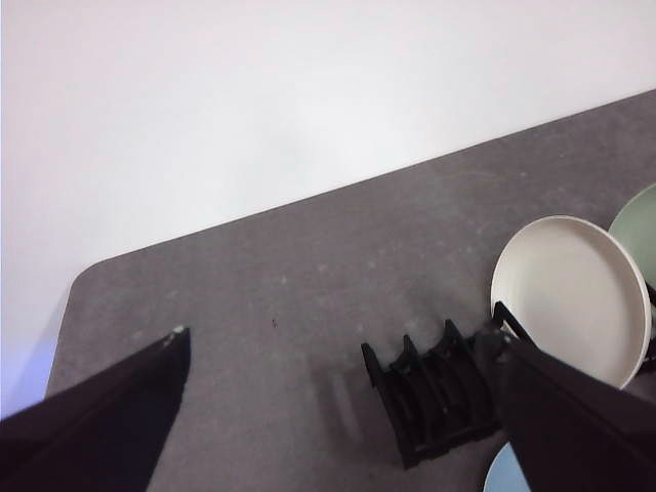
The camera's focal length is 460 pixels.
From the camera's viewpoint, is the spot at pixel column 499, row 336 closer in than the spot at pixel column 304, row 411? Return JSON.
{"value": true}

which of the spot at pixel column 106, row 120 and the spot at pixel column 272, row 164 does the camera see from farther away
Return JSON.
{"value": "spot at pixel column 272, row 164"}

What distance separates the spot at pixel column 261, row 59 from the camera (cm)? Return JSON.
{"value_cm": 73.0}

is the camera less than 160 cm away from the spot at pixel column 449, row 71
Return JSON.
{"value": true}

Looking at this photo, what's the depth of the spot at pixel column 350, row 145 (cm)? Return JSON.
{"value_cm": 86.3}

